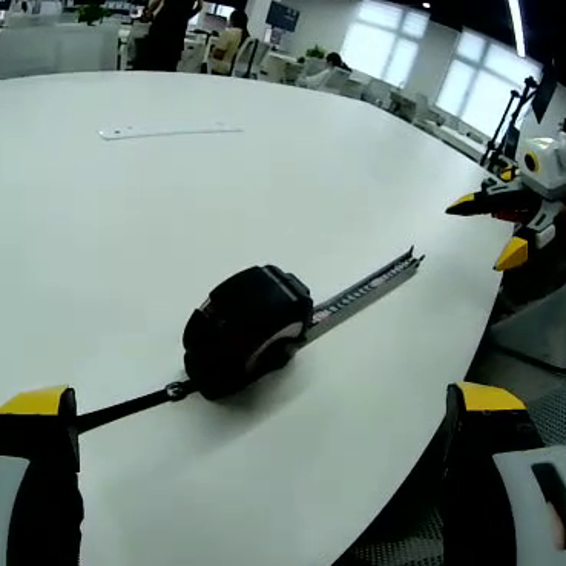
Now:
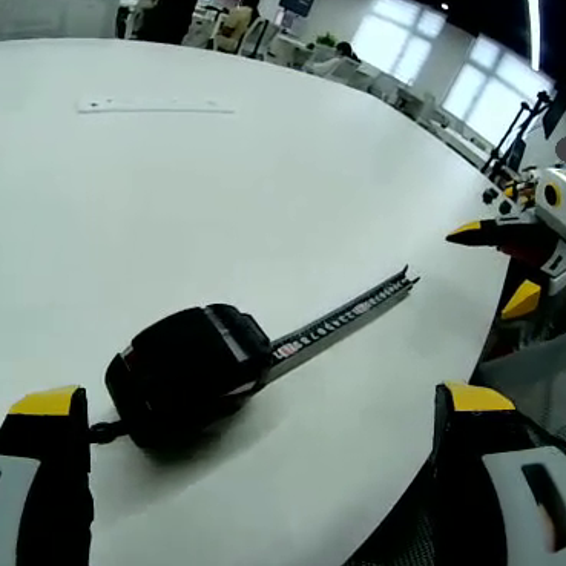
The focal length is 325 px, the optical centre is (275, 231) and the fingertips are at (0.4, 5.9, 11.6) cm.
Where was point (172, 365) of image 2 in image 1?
[243, 309]
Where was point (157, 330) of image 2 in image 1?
[227, 286]
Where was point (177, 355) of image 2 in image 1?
[245, 301]
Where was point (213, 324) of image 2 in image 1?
[270, 277]
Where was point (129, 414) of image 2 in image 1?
[198, 373]
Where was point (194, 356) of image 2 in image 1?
[257, 301]
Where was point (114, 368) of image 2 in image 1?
[192, 324]
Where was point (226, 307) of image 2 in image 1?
[274, 268]
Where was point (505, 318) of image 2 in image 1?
[501, 275]
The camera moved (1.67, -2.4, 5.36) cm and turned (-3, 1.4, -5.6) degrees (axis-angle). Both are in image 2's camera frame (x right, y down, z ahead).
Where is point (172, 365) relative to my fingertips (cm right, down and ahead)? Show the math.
Match in image 1: (243, 309)
Lens distortion: too large to triangulate
Estimated depth: about 12.3 cm
Right of the camera: about -4.3 cm
Down from the camera: about 5.6 cm
Offset = (right, down, depth) - fingertips = (-4.3, 5.6, 12.3) - (0.4, 5.9, 11.6) = (-4.7, -0.3, 0.7) cm
Between the fingers? maybe
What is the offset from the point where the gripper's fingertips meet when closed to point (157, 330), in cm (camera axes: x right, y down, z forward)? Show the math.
Match in image 1: (227, 286)
Lens distortion: too large to triangulate
Estimated depth: about 13.2 cm
Right of the camera: about -5.2 cm
Down from the camera: about 4.4 cm
Offset = (right, down, depth) - fingertips = (-5.2, 4.4, 13.2) - (0.4, 5.9, 11.6) = (-5.6, -1.5, 1.6) cm
Between the fingers? no
